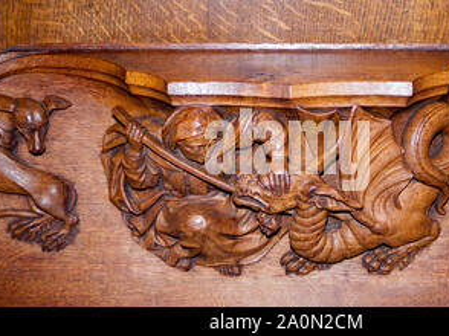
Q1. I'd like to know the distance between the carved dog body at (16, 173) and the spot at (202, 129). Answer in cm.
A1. 17.9 centimeters.

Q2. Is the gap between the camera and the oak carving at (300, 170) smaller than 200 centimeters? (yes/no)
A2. Yes.

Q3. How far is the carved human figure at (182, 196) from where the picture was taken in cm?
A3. 72.5 centimeters.

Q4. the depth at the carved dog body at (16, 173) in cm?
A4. 72.4 centimeters.

